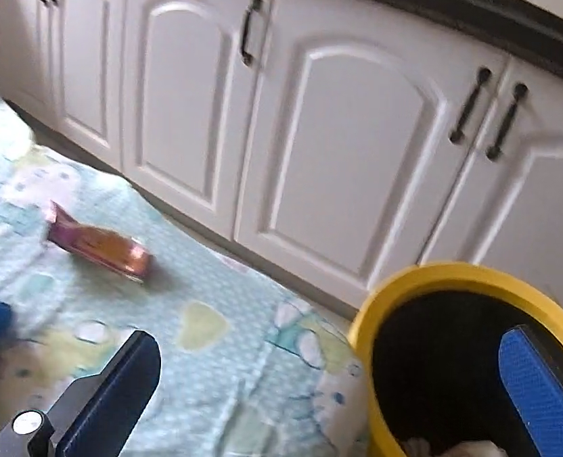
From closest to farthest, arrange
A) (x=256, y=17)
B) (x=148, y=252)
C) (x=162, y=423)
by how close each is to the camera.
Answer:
(x=162, y=423)
(x=148, y=252)
(x=256, y=17)

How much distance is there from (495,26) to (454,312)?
0.385 meters

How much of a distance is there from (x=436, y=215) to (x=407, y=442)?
0.378m

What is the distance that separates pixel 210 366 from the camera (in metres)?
0.218

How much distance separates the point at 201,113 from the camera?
84.5cm

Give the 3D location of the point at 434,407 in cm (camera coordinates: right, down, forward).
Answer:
(19.3, 23.4, 48.0)

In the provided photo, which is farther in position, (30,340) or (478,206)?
(478,206)

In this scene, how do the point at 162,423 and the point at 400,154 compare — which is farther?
the point at 400,154

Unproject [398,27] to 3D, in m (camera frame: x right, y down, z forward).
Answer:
(0.168, -0.301, 0.554)

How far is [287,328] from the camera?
251 millimetres

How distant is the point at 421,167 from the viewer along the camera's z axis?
0.647 metres

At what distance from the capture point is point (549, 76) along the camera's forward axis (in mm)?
463

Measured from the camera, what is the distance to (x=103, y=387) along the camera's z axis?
0.084 m

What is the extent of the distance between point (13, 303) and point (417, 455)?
46.7cm

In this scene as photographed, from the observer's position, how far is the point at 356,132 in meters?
0.680

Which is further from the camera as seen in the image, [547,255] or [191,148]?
[191,148]

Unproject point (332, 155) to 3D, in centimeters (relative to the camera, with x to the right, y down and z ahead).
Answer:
(8.9, -13.0, 72.6)

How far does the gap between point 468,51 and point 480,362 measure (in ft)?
1.385

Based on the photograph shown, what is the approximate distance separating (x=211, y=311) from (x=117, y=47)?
34.70 inches

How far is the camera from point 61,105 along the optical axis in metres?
1.147

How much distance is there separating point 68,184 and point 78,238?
0.081m

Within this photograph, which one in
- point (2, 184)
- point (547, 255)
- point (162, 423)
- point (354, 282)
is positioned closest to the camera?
point (162, 423)

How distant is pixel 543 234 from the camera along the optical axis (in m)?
0.576
